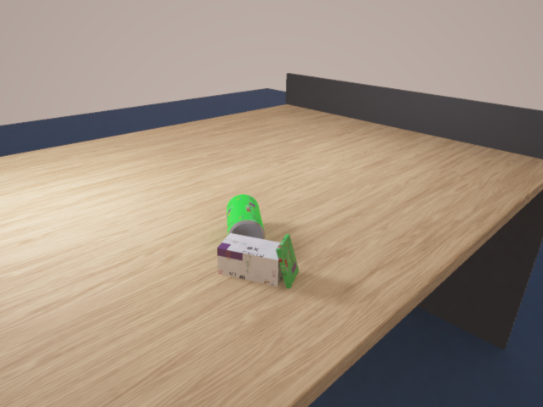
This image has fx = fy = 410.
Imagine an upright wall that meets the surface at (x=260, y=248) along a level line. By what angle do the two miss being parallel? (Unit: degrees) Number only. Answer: 90
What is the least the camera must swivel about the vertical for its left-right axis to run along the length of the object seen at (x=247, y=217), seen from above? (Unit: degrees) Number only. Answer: 83
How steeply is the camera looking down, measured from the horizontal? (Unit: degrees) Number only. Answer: 25
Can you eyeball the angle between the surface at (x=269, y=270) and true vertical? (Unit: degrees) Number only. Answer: 0
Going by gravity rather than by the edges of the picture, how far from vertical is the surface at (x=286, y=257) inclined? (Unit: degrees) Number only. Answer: 16
